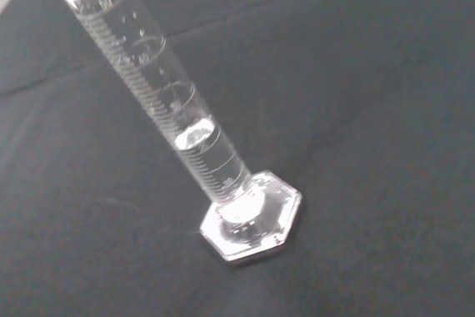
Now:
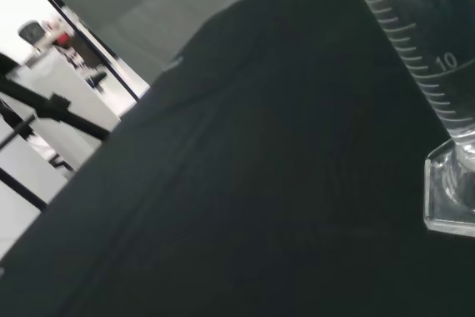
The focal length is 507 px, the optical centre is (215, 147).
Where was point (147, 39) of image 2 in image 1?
out of view
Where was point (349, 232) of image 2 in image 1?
[179, 231]
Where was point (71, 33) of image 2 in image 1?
out of view
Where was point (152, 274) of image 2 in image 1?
out of view
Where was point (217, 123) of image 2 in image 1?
[45, 121]
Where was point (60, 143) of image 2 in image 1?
out of view
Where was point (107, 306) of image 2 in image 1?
out of view
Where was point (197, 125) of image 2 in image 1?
[22, 122]
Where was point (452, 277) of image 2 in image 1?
[256, 265]
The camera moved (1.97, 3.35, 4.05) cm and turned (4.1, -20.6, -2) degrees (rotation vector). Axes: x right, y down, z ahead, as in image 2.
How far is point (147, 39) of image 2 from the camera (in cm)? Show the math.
Same point in image 1: out of view, so can't triangulate
Estimated depth: about 223.5 cm
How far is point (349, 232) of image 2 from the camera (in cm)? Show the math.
Same point in image 1: (179, 231)
Lens distortion: small
With the camera's turn undone = (179, 231) rotated by (-4.1, 20.6, 2) degrees = (363, 275)
Shift in y = 275 - 232 = 43 px
Pixels from centre = 275 - 147 = 128 px
Depth = (focal length * move down - pixels from centre * move ahead) / shift = (507 * 3.35 - 128 * 4.05) / 43 = (1698.45 - 518.4) / 43 = 1180.05 / 43 = 27.4 cm
